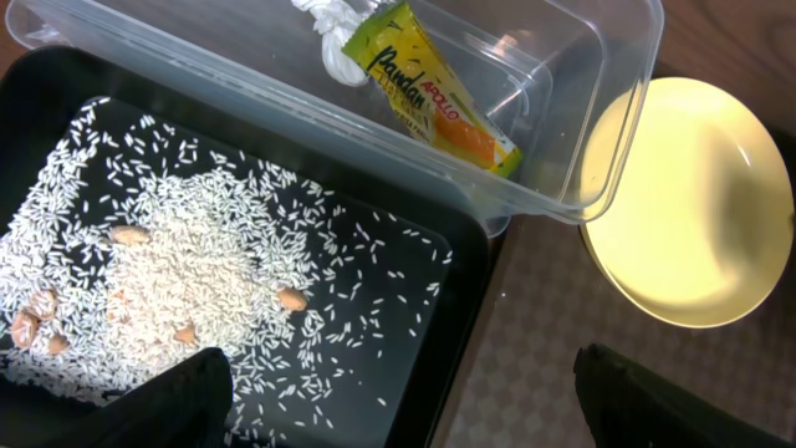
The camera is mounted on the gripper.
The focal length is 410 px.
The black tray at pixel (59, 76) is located twenty-five centimetres from the end effector's fingertips.
